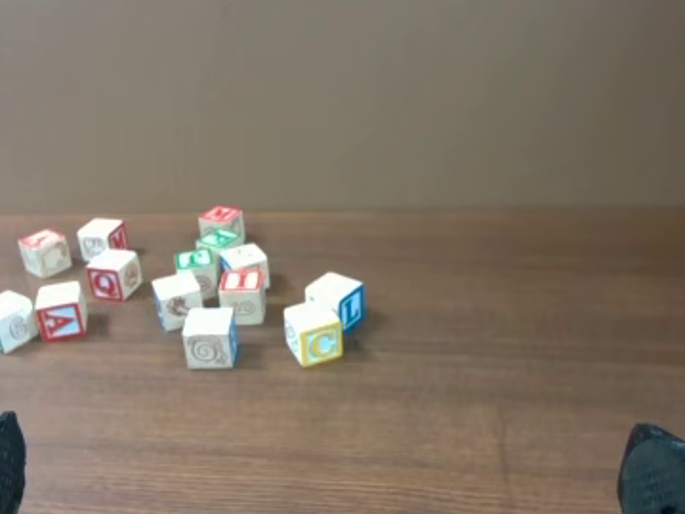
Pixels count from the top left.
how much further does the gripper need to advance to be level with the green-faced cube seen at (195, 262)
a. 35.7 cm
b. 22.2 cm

a

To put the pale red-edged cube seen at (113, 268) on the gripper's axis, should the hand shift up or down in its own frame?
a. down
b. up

a

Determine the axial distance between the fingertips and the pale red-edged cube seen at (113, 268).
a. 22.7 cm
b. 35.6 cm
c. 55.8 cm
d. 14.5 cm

b

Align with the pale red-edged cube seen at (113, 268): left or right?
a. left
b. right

a

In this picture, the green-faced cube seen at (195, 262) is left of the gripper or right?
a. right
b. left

b

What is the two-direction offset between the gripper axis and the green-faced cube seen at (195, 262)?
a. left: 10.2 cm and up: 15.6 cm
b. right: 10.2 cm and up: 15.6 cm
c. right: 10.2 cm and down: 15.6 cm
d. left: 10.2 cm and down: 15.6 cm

d

